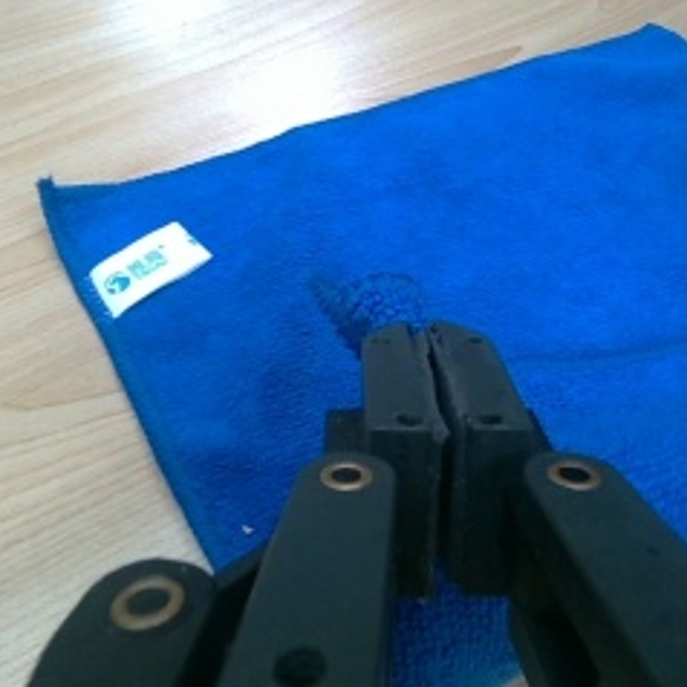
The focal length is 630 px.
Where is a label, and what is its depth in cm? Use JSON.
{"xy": [151, 264], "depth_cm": 19.9}
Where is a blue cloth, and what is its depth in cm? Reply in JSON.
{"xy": [636, 212], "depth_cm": 22.6}
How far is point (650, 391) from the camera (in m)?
0.176
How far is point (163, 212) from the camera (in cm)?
21.2
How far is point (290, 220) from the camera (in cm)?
21.1
